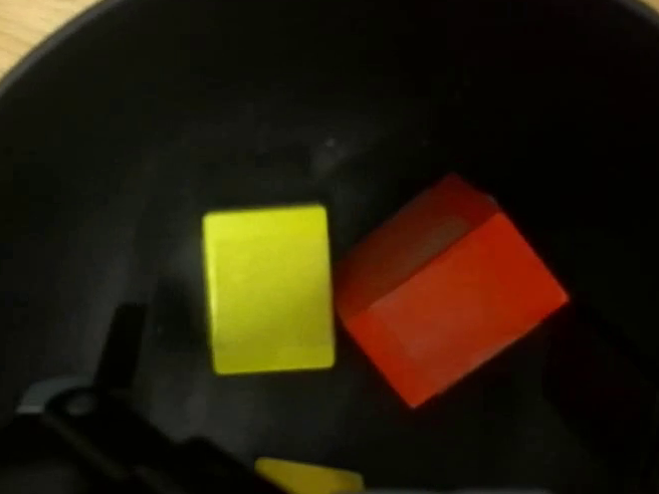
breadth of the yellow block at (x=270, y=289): 28 millimetres.
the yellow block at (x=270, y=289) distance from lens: 163 millimetres.
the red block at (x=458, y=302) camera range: 151 millimetres.
